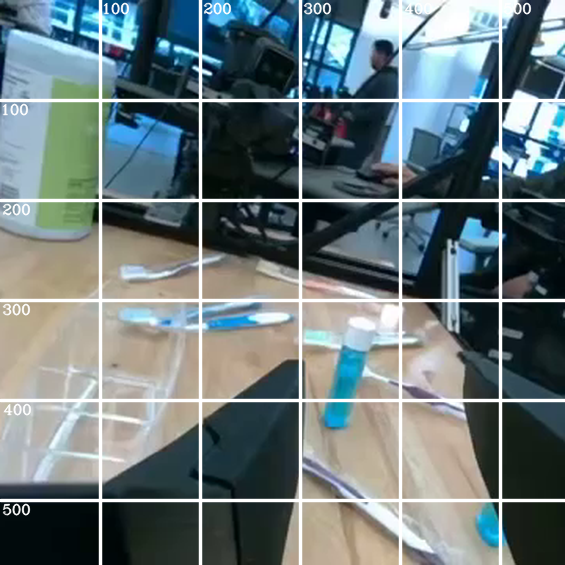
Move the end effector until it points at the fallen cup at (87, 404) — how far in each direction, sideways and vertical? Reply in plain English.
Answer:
The horizontal and vertical correction to target the fallen cup at (87, 404) is 18.6cm left and 14.4cm down.
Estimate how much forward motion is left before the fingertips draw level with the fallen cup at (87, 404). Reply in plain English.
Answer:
Only counting the approach direction, the fallen cup at (87, 404) is forward of the fingertip plane by 21.0cm.
